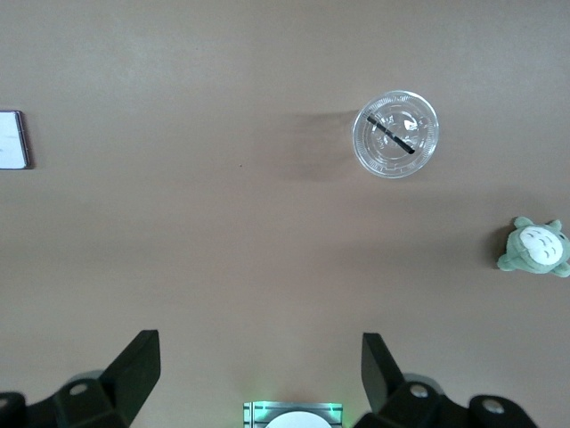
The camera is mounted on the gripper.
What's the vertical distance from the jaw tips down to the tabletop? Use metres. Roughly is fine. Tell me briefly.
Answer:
The tips are 0.40 m up.
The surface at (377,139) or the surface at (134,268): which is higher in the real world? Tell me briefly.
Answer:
The surface at (377,139) is higher.
